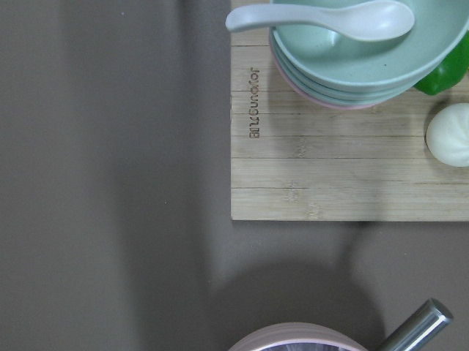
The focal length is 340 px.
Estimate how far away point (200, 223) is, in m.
0.362
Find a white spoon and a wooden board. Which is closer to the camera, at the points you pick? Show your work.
White spoon: at (378, 20), depth: about 26.9 cm
Wooden board: at (319, 164), depth: about 34.4 cm
Compare the depths: 26.9 < 34.4
Answer: white spoon
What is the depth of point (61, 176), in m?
0.367
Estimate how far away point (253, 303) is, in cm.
36.4
